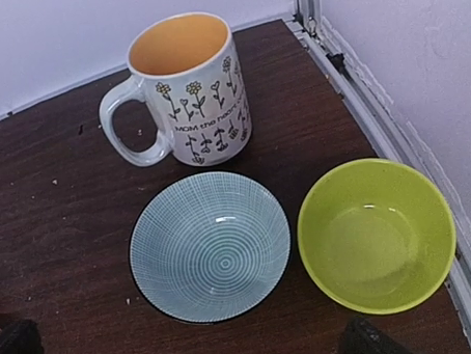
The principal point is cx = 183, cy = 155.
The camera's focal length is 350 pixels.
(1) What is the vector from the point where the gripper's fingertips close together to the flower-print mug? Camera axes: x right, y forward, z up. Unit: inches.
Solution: (0.7, 7.5, 3.1)
